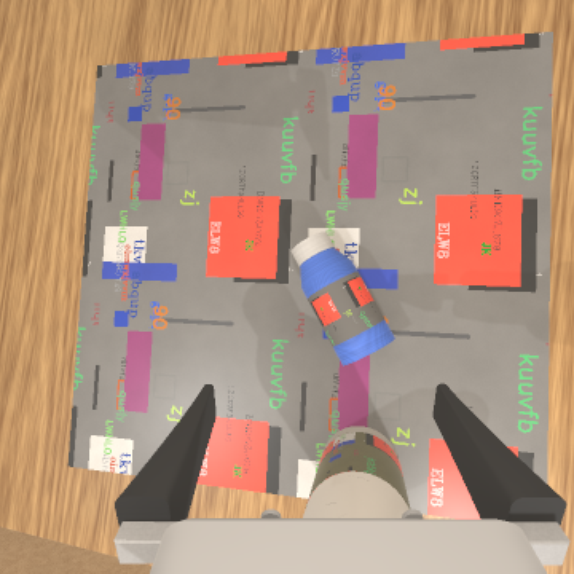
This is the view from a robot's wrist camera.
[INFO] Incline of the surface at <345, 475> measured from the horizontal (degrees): 89
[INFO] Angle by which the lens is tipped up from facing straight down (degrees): 12
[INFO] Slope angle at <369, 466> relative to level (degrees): 90
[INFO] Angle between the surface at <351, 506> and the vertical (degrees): 30
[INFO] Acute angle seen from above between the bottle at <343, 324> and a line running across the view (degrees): 62
